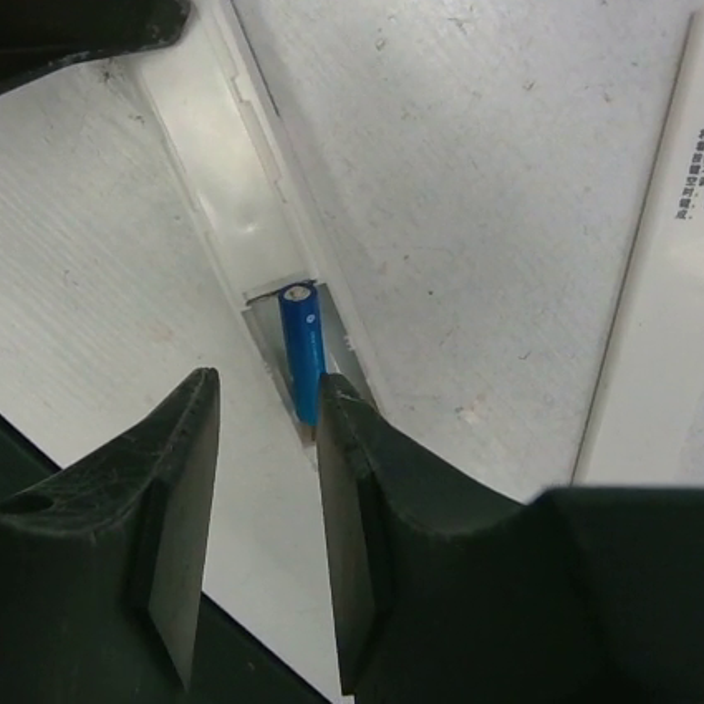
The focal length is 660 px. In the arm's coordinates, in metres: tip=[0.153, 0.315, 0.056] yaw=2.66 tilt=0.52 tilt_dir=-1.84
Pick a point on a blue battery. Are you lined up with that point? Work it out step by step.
Blue battery: pixel (298, 302)
Going straight down, the gripper lands at: (278, 339)
Gap right in the image ≈ 0.006 m
Gap up in the image ≈ 0.012 m
Image right, in the arm's axes = (cos(yaw), sin(yaw)) = (cos(2.66), sin(2.66)) = (-0.886, 0.463)
Image up, in the arm's axes = (-sin(yaw), cos(yaw)) = (-0.463, -0.886)
Move = gap right × image right + gap up × image up = 0.006 × (-0.886, 0.463) + 0.012 × (-0.463, -0.886) = (-0.011, -0.008) m
New position = tip + move = (0.153, 0.315) + (-0.011, -0.008) = (0.142, 0.307) m
Distance to move = √((-0.011)² + (-0.008)²) = 0.014 m
Lined up (within 0.02 m)? 0.014 < 0.02, so yes
